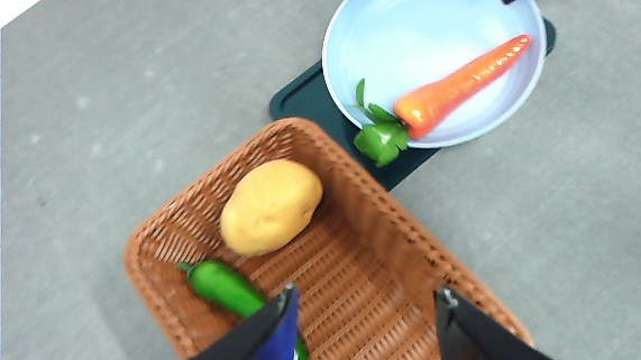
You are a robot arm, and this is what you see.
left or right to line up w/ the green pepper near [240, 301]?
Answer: left
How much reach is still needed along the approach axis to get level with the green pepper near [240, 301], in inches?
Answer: 9.7
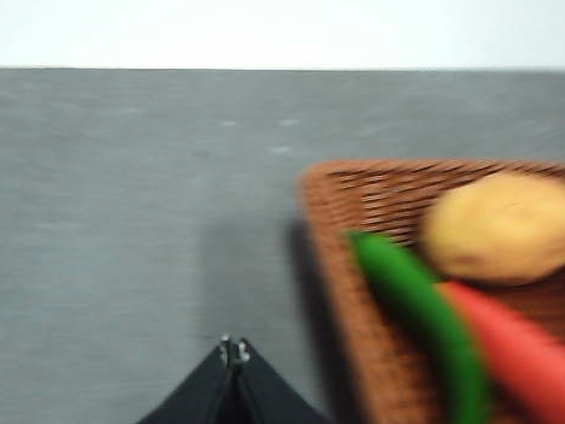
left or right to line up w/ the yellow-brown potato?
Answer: right
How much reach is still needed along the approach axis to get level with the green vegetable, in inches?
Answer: 5.1
